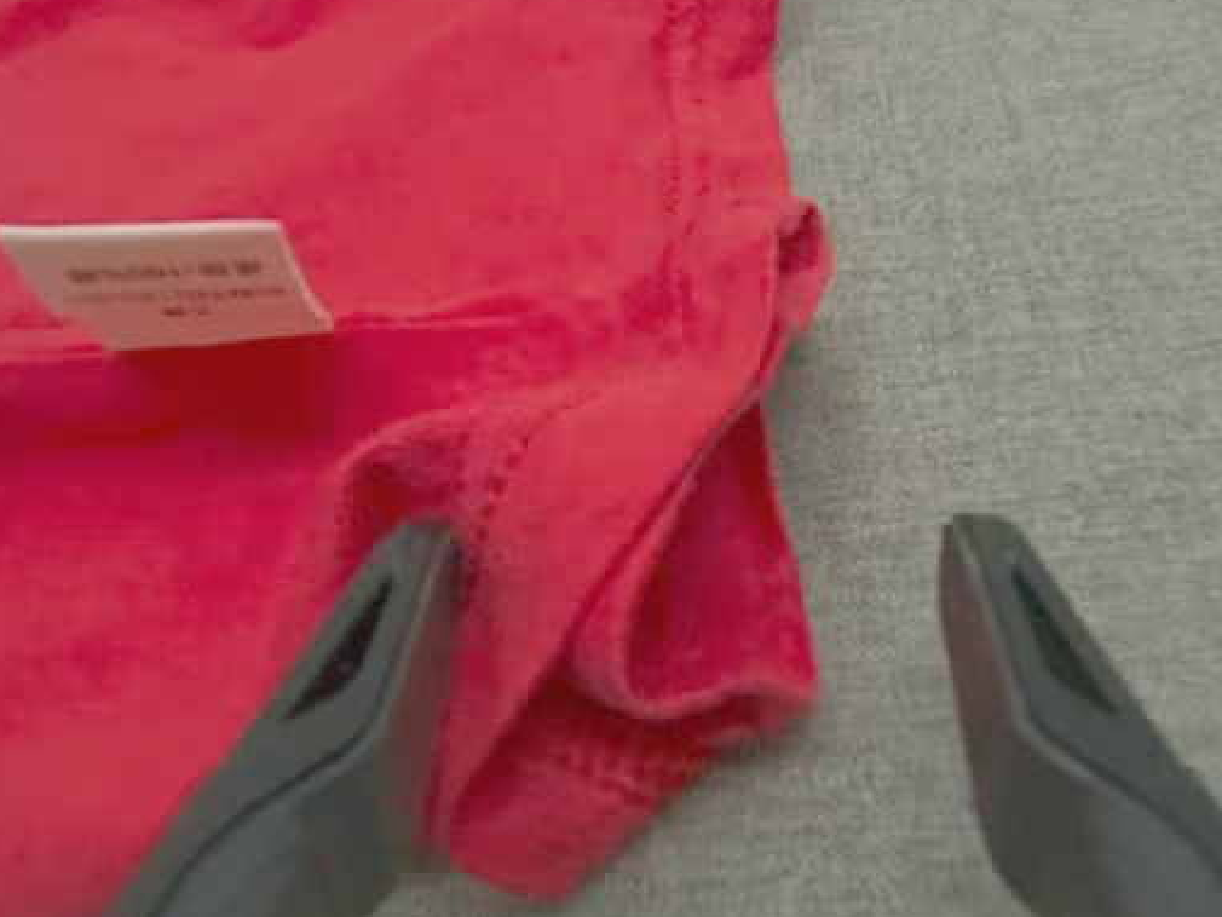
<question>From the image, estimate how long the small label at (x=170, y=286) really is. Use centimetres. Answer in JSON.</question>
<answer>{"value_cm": 2.9}</answer>
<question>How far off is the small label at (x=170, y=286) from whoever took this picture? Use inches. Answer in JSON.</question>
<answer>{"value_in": 5.0}</answer>
